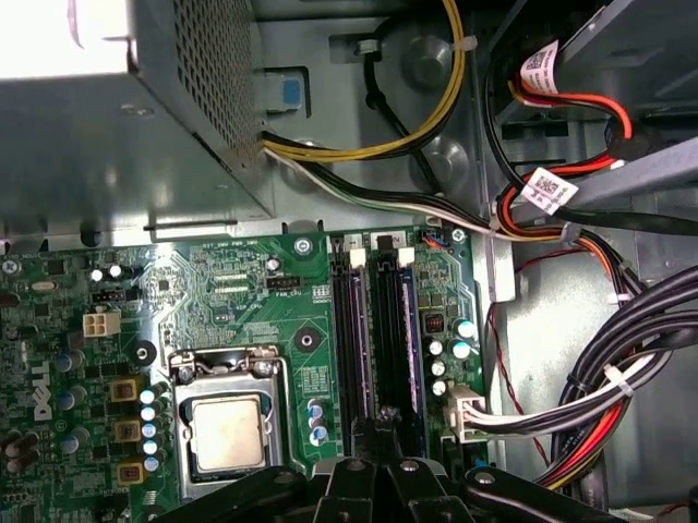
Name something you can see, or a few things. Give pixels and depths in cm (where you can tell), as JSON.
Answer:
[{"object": "red-black wires", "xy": [580, 99]}, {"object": "motherboard", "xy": [218, 294], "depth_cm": 19.9}]

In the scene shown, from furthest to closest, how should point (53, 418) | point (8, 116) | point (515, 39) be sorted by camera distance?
point (53, 418) > point (515, 39) > point (8, 116)

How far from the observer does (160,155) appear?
0.098 m

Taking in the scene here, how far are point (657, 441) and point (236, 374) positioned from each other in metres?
0.217

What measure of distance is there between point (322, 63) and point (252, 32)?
0.044 metres

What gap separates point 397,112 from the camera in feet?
0.709

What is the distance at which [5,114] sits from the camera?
7.0cm

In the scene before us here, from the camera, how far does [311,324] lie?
0.201 metres

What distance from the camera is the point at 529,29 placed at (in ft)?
0.497

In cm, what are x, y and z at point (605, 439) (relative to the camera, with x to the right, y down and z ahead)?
(9.0, 6.1, 14.9)

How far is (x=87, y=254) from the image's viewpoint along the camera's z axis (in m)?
0.196

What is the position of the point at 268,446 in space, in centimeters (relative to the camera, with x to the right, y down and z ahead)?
(-3.6, 8.1, 19.3)

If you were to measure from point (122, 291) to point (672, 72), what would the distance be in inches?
9.48

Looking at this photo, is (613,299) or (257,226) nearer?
(613,299)

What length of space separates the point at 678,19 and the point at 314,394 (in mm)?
189

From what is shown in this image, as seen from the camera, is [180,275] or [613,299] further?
[180,275]

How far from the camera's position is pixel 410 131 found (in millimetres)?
215

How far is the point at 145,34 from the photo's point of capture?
6.5cm
